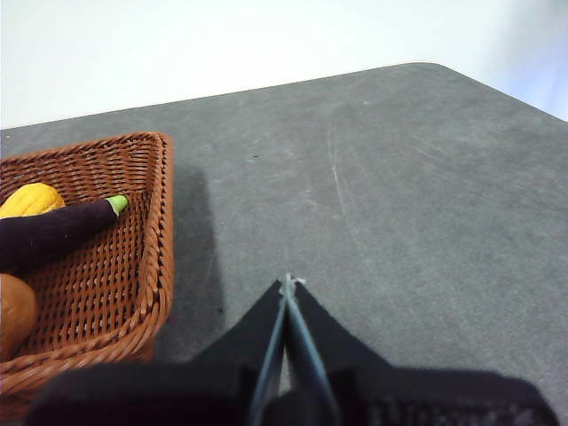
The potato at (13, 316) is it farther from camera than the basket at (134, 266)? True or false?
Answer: False
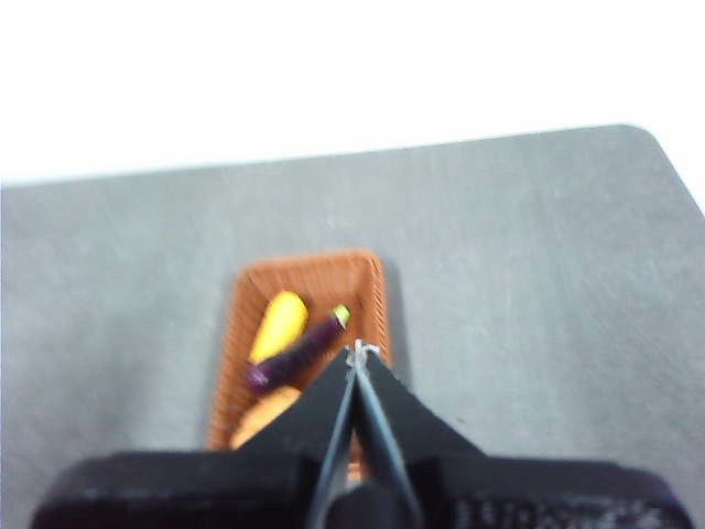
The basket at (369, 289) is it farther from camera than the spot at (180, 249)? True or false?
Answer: False
